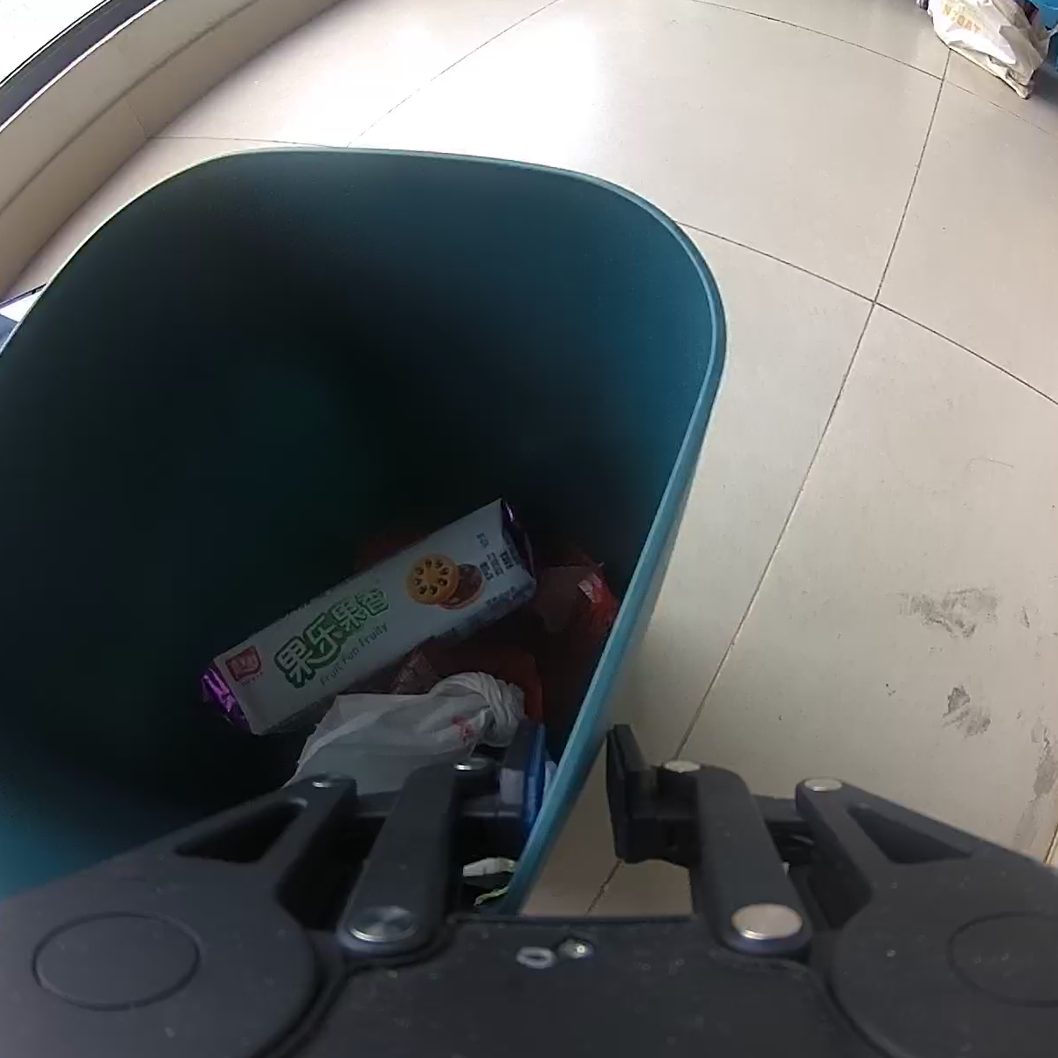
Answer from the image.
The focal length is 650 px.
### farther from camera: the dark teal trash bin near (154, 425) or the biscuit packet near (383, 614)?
biscuit packet

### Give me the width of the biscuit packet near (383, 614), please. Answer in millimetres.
45

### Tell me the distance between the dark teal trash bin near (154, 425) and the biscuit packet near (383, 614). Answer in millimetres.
143

